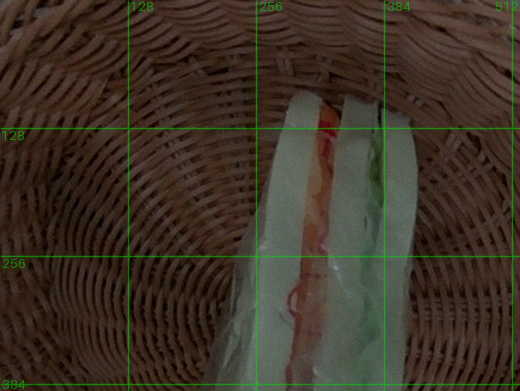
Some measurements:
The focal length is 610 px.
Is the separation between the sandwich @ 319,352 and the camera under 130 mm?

No.

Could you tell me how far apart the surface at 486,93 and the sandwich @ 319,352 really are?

About 101 mm.

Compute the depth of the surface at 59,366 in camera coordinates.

About 298 mm.

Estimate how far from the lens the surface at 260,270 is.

About 186 mm.

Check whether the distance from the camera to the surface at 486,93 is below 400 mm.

Yes.

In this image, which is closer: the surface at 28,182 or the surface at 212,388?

The surface at 212,388.

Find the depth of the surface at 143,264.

About 274 mm.

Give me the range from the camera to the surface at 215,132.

About 253 mm.

